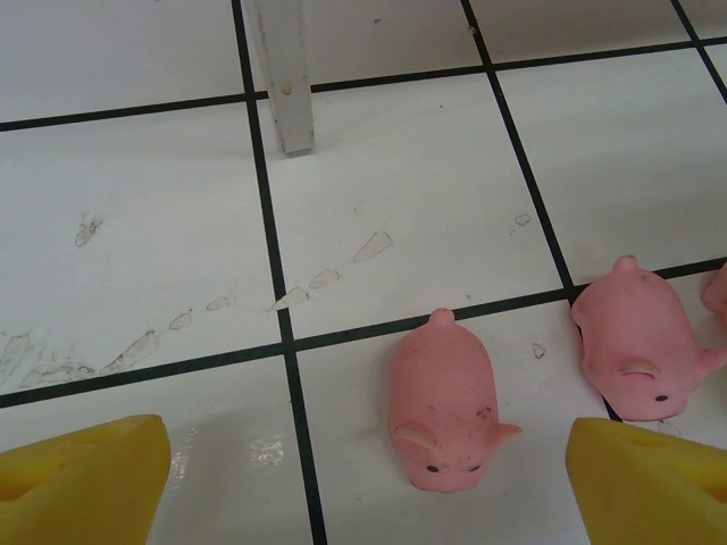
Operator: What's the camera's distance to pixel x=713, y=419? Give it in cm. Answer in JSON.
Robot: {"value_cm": 14.7}
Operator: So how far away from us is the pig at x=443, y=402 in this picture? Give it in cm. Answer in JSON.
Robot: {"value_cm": 11.9}
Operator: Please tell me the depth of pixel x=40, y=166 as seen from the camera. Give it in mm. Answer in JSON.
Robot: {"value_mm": 161}
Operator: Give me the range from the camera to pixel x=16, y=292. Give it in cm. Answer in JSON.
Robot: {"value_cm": 14.6}
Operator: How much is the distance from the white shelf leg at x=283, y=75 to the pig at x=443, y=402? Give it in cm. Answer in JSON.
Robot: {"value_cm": 10.2}
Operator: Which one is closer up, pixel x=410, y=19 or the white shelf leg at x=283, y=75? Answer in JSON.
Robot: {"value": "white shelf leg at x=283, y=75"}
